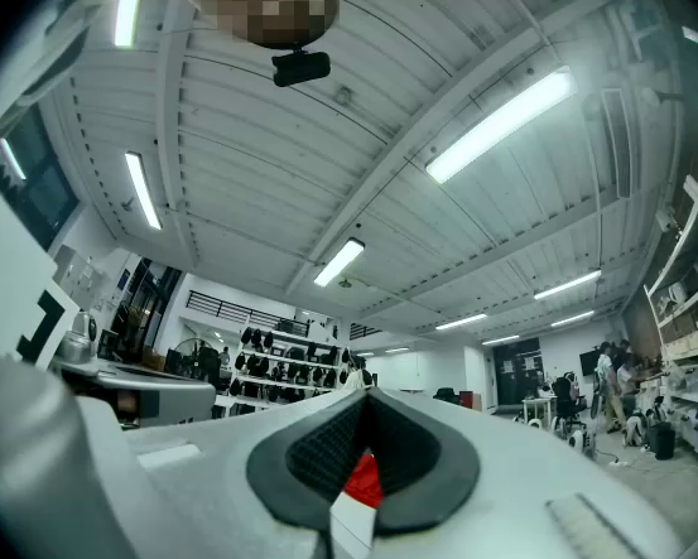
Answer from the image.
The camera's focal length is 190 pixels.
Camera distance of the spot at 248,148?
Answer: Depth: 150.1 cm.
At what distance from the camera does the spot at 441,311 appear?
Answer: I'd say 420.7 cm.
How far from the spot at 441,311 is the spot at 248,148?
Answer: Roughly 458.1 cm.
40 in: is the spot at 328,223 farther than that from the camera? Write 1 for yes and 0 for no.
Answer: 1
